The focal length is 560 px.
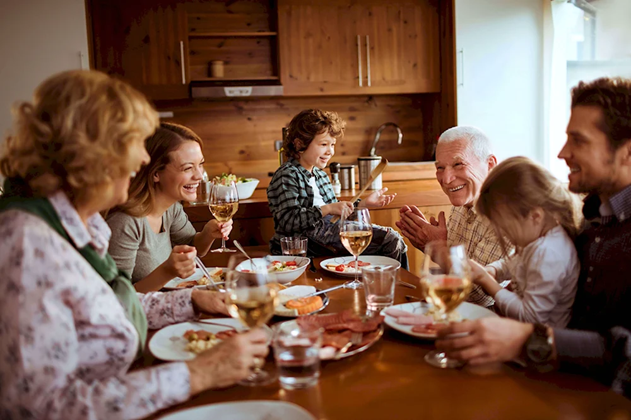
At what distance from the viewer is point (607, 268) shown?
122 centimetres

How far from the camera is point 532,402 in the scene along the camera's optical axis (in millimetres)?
887

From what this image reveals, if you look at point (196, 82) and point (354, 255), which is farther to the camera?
point (196, 82)

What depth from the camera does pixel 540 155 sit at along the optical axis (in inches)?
193

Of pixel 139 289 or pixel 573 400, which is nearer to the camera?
pixel 573 400

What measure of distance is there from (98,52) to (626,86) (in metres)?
4.08

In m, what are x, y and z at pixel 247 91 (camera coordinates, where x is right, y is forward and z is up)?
(-0.54, 4.41, 0.94)

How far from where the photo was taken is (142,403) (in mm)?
870

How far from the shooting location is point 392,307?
4.32 feet

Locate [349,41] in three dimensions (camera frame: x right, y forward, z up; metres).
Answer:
(0.28, 4.70, 1.42)

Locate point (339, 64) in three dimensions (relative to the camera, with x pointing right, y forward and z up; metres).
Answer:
(0.20, 4.70, 1.23)

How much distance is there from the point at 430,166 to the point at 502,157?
75 centimetres

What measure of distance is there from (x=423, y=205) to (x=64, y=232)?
3.29 metres

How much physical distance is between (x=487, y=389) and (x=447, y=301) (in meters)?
0.20

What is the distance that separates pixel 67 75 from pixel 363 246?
3.27 feet

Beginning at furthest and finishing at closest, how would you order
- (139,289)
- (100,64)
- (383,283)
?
(100,64)
(139,289)
(383,283)

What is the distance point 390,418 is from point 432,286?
11.9 inches

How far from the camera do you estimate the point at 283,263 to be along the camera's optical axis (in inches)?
71.1

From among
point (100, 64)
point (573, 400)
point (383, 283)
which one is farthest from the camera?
point (100, 64)

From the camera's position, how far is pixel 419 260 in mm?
3789

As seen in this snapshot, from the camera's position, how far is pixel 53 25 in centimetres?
414

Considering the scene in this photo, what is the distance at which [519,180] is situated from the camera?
1326 mm
